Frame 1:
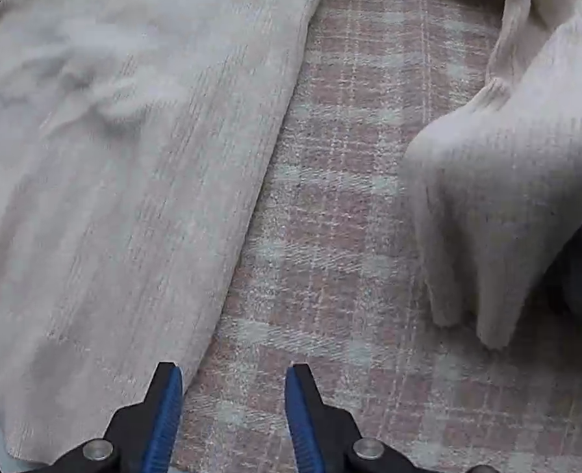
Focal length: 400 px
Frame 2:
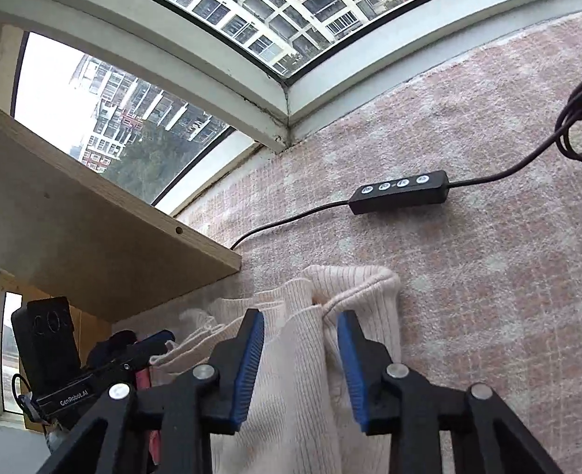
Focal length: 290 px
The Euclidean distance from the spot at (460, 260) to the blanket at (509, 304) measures 0.039 m.
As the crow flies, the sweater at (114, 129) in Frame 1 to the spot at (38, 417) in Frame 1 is 0.175 m.
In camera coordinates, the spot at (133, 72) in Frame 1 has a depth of 0.230 m.
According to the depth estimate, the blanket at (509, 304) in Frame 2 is 0.113 m from the camera.
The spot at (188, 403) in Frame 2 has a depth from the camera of 0.065 m.
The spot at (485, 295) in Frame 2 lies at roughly 0.125 m from the camera.
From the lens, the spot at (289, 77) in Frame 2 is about 0.259 m away.
